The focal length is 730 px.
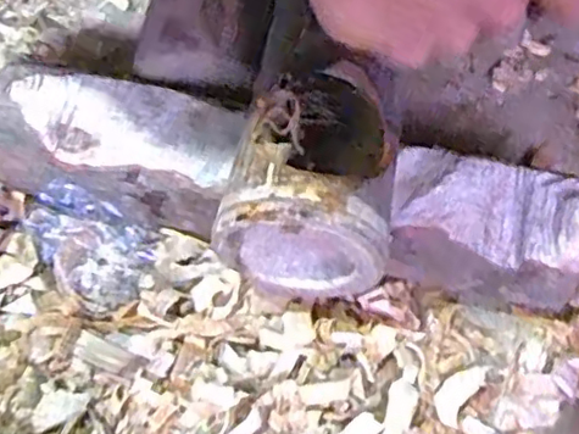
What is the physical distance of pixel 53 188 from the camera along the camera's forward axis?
0.36m

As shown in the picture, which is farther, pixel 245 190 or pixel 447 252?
pixel 447 252

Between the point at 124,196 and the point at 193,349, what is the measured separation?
0.09 m

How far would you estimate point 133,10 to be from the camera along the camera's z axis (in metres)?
0.47

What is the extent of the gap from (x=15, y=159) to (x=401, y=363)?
0.22m

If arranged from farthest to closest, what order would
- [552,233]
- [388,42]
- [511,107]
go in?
[511,107] → [552,233] → [388,42]

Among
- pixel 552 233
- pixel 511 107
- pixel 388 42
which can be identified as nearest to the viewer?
pixel 388 42

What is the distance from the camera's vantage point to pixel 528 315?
1.309ft

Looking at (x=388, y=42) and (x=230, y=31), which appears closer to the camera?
(x=388, y=42)

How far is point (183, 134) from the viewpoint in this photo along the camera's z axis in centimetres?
36.8

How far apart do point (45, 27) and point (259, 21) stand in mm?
154

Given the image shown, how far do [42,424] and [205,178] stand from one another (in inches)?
5.49

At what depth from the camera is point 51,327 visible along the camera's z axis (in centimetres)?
36.4

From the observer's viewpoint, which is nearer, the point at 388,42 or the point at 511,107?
the point at 388,42

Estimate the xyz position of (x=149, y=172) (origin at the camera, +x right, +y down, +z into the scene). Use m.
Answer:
(-0.070, -0.022, 0.363)

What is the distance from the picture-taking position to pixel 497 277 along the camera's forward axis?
1.203ft

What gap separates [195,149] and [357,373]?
13.8cm

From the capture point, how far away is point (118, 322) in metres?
0.38

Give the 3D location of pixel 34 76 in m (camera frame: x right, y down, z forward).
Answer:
(-0.130, -0.072, 0.374)

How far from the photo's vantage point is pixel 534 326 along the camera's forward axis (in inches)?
15.45

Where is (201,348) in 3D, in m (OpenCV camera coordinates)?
(-0.045, 0.067, 0.372)

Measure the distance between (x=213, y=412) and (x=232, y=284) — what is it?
6.5 centimetres

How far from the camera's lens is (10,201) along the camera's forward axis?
0.40m
